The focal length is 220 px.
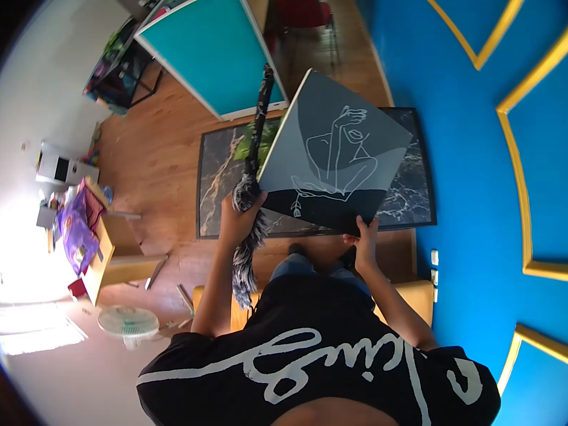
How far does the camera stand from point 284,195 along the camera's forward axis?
0.45 m

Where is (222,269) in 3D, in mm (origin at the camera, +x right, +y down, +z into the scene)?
(-121, 110, 409)

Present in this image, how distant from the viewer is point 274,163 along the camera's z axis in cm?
41.8

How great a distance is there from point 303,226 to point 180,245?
1328mm

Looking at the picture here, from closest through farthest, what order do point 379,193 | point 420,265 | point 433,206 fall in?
point 379,193 < point 433,206 < point 420,265

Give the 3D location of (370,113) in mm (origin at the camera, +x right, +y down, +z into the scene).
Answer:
(185, -217, 414)

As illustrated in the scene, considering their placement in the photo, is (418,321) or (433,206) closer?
(418,321)

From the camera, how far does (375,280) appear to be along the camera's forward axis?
17.45 inches

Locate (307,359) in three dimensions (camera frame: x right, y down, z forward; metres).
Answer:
(0.024, 0.174, 0.217)

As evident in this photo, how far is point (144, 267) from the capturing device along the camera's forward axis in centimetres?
195.6

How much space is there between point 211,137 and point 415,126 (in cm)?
115.2

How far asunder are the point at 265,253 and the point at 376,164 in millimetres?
1219

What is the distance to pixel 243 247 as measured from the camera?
1.484 feet

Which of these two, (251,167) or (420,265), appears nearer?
(251,167)

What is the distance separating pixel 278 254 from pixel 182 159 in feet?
4.26

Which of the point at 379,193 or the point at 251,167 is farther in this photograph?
the point at 379,193

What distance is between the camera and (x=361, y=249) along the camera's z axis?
463 millimetres

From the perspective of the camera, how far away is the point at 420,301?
857 mm

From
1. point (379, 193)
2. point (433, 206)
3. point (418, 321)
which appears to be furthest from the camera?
point (433, 206)

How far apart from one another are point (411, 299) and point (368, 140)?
824 millimetres

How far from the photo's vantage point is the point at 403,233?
1.32 meters

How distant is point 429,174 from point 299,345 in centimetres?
99.1

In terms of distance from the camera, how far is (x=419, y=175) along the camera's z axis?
2.926ft
